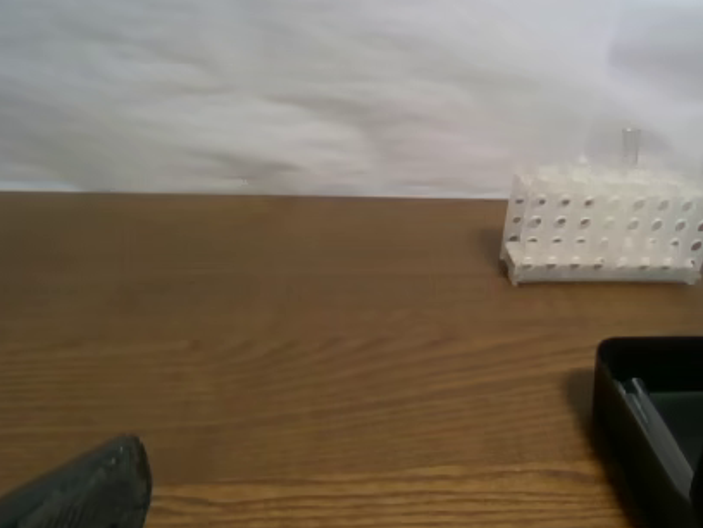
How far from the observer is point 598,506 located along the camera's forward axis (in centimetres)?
28.2

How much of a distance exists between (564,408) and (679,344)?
0.282 ft

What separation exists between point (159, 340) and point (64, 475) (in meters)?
0.338

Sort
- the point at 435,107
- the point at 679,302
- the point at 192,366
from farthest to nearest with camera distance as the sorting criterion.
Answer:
the point at 435,107 > the point at 679,302 > the point at 192,366

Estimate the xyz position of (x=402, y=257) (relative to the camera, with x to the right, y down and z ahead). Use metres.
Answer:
(0.048, -0.006, 0.513)

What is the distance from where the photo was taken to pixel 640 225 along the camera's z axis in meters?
0.450

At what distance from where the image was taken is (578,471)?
30.1 cm

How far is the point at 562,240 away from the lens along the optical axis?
457 mm

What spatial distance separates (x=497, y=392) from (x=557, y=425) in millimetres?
44

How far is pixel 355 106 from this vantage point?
0.585 meters

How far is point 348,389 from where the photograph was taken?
36.3 cm

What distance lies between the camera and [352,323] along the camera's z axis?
0.426 metres

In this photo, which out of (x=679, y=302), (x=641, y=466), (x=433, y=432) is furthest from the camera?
(x=679, y=302)

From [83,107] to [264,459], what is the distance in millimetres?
436

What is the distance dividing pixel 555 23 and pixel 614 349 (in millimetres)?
366

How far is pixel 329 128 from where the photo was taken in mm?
599

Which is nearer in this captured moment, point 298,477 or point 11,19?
point 298,477

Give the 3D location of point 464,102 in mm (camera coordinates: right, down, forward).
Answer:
(121, -172, 584)

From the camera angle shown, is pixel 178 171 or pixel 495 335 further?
pixel 178 171

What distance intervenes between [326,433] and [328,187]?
0.356 metres

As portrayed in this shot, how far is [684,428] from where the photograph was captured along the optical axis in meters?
0.325

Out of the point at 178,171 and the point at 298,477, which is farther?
the point at 178,171

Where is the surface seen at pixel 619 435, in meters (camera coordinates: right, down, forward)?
(0.152, 0.098, 0.300)
